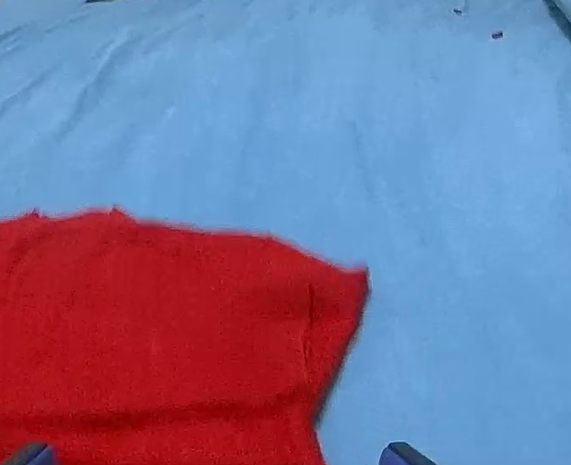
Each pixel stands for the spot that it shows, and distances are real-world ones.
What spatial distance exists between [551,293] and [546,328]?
36mm

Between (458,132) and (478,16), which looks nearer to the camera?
(458,132)

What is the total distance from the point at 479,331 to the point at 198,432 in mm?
178

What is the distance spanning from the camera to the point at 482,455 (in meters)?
0.291

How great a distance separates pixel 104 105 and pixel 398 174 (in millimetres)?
389

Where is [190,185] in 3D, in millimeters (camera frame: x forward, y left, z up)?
(545, 82, 42)

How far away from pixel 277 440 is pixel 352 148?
1.124 ft

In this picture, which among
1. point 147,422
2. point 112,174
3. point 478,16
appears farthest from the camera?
point 478,16

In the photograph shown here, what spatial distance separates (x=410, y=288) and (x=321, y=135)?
0.247 meters

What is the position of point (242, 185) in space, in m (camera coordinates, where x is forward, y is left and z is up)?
(0.538, 0.036, 0.041)

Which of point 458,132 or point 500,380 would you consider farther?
point 458,132

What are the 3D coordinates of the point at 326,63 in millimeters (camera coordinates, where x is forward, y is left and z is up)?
(787, -54, 215)

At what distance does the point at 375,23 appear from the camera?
3.043 feet

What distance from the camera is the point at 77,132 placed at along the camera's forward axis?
68.1 centimetres

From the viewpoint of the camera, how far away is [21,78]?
886 millimetres

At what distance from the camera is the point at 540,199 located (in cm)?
48.6

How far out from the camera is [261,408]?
316 millimetres

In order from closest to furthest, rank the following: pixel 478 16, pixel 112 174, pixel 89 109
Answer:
pixel 112 174 → pixel 89 109 → pixel 478 16

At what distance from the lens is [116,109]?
72.1 cm

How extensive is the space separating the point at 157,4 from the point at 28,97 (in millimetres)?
446

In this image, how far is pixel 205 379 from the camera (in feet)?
1.093

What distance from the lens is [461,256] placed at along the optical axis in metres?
0.433
